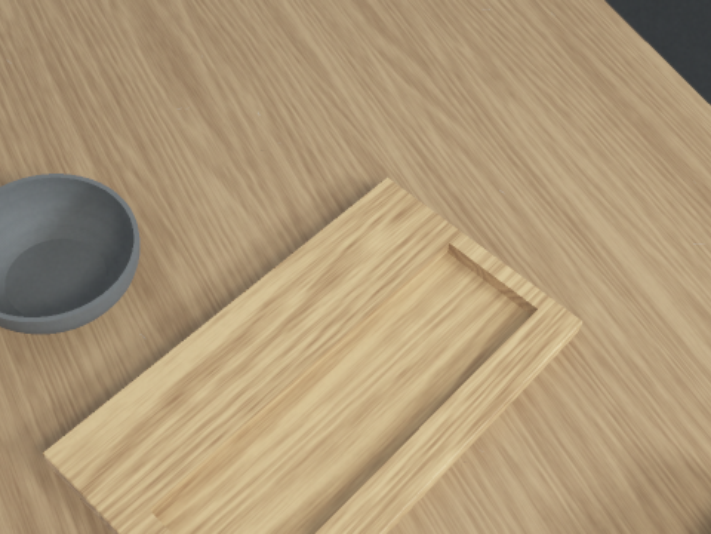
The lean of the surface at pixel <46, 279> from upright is 90°.
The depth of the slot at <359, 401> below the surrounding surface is 0.7 cm.
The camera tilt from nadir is 36°.
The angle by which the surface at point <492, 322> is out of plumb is 90°.
